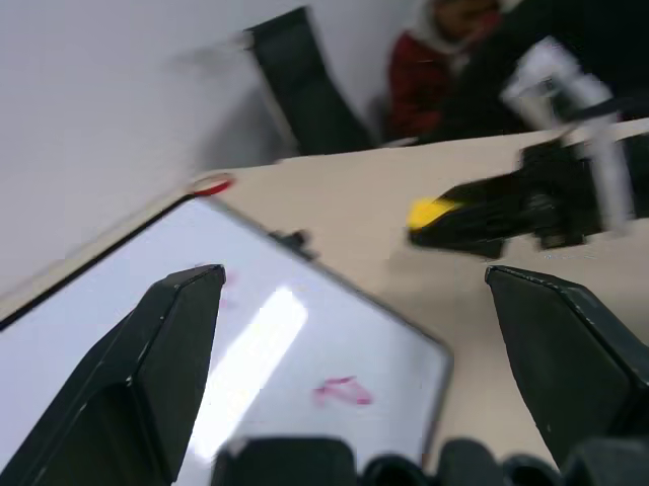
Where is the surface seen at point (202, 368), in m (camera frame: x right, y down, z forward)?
(-0.026, 0.027, 0.085)

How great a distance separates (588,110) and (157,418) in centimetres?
21.4

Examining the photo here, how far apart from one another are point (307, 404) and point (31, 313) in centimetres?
14.5

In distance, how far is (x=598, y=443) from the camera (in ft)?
0.17

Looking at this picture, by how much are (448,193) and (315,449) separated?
0.26m

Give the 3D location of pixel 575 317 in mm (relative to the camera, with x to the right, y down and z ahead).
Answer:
(44, 13, 70)

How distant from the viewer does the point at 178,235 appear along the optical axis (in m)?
0.26

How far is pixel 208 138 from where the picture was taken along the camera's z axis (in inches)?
32.01

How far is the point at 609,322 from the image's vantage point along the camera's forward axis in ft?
0.22

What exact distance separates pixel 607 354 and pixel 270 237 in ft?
0.74

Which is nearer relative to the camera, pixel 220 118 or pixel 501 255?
pixel 501 255

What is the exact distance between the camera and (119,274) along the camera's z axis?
22.6 centimetres

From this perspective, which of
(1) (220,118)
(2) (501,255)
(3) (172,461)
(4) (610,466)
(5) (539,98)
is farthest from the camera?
(1) (220,118)

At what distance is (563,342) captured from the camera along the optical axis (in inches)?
2.87

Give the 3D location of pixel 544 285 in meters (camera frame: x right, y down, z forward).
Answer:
(0.044, 0.008, 0.080)

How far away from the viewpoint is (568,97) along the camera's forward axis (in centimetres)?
19.3

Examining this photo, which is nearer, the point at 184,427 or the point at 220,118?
the point at 184,427

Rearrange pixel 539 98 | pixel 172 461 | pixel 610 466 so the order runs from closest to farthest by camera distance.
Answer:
pixel 610 466 → pixel 172 461 → pixel 539 98

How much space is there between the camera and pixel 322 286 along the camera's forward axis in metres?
0.25

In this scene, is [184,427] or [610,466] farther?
[184,427]

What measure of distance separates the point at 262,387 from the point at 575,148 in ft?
0.68

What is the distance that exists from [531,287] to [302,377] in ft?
0.49

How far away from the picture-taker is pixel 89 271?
223 millimetres
